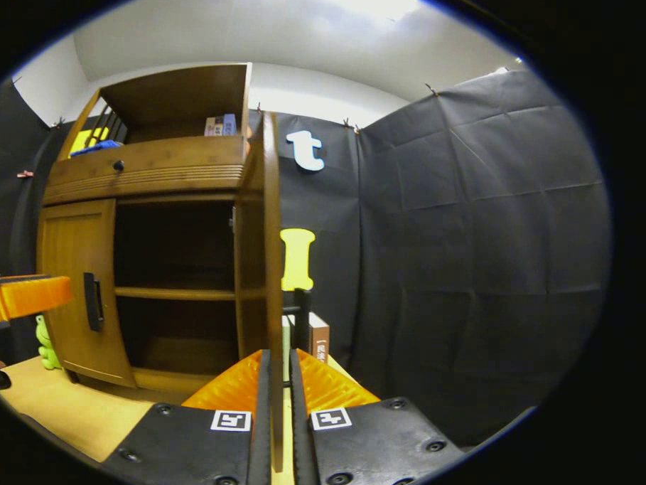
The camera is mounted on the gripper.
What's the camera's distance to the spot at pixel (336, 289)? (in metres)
0.864 m
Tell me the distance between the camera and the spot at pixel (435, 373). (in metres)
0.558 m
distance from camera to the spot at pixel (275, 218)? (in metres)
0.132 m
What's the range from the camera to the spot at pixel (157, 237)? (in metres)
0.469 m
